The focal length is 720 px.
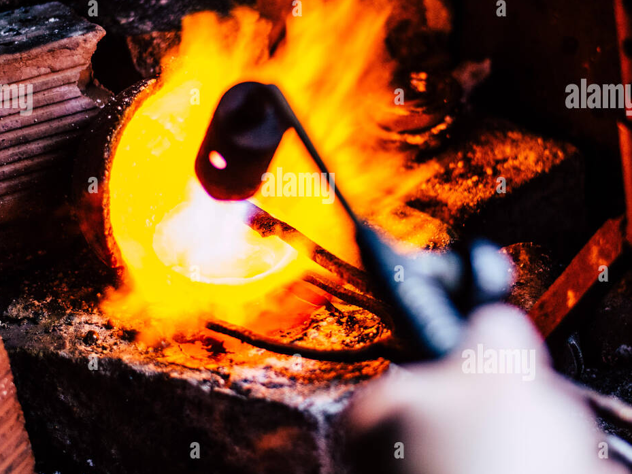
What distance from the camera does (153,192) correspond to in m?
2.62

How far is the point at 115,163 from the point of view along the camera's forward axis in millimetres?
2410

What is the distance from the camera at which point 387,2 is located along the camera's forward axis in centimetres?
313

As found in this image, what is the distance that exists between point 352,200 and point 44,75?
1.24 metres

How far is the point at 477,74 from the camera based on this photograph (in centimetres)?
333

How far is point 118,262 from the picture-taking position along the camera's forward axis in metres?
2.35

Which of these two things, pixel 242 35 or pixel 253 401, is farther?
pixel 242 35

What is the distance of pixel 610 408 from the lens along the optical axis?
1.80 m

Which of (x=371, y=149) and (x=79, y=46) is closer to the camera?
(x=79, y=46)

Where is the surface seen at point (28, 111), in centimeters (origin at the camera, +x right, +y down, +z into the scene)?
(-99, -43, 246)

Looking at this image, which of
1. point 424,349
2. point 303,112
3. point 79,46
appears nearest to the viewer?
point 424,349

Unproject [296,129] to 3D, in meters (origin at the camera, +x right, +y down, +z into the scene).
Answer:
(-0.05, -0.30, 1.98)

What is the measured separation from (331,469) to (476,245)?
3.33ft

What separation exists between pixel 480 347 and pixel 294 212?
95 cm

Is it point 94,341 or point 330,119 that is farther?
point 330,119

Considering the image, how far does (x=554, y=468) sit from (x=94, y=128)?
1.77 m

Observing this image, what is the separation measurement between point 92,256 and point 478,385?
1438mm

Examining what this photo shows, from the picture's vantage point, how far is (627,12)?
1.47 metres

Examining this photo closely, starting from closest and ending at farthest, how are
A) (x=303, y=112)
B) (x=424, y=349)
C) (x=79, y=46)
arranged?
(x=424, y=349), (x=79, y=46), (x=303, y=112)

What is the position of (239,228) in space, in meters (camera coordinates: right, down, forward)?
(-0.27, -0.03, 2.54)

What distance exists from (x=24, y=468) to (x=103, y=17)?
1.71 m

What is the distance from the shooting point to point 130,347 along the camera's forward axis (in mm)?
2193

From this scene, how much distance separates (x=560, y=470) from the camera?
219 centimetres
